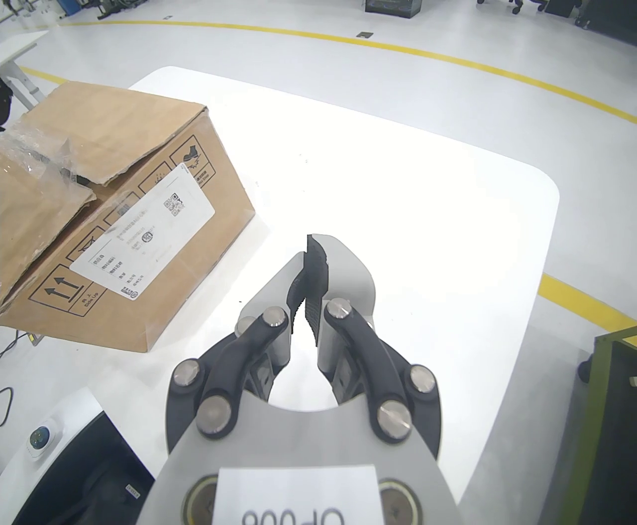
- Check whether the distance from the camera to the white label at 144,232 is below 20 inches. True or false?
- true
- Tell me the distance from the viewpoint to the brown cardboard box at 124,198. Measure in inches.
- 7.7 inches
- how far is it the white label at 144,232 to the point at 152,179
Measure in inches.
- 2.0 inches
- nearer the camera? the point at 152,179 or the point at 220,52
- the point at 152,179
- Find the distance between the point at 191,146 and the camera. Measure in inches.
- 9.0 inches
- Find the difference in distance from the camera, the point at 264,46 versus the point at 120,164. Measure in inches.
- 69.8 inches
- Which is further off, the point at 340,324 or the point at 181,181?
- the point at 181,181
